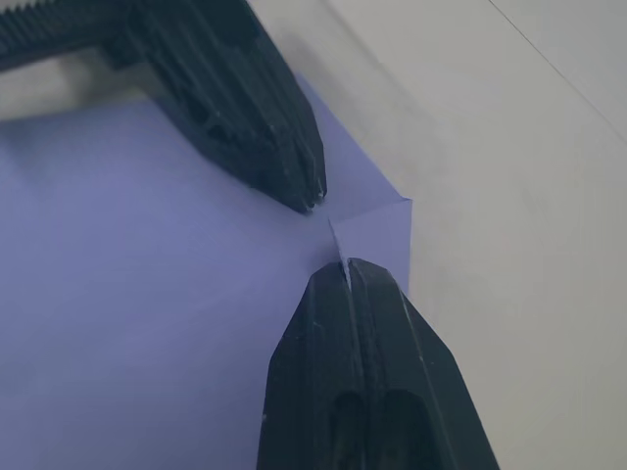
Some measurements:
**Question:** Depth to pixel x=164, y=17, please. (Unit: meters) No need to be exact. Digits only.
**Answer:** 0.10

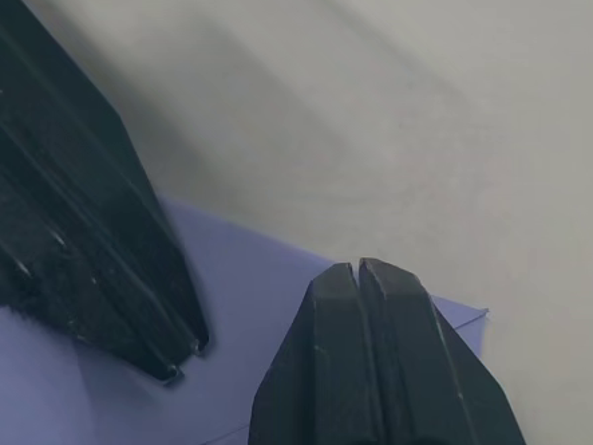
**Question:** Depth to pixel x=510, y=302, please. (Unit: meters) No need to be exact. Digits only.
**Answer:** 0.11

